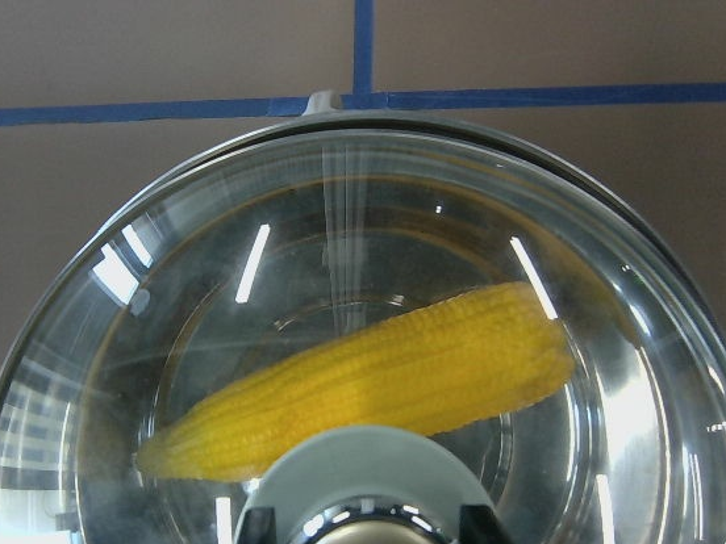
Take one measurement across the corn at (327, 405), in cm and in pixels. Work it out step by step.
Real size: about 17.5 cm
Endpoints: (140, 468), (561, 328)
Apparent size = sqrt((561 - 140)^2 + (468 - 328)^2) = 444 px
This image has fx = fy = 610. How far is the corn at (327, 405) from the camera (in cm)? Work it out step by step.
Depth = focal length * real size / apparent size = 610 * 17.5 / 444 = 24.0 cm
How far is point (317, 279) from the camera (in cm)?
25.3
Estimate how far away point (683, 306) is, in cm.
18.8
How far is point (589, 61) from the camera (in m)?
0.315
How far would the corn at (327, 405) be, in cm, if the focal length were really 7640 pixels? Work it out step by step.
Depth = focal length * real size / apparent size = 7640 * 17.5 / 444 = 301.1 cm
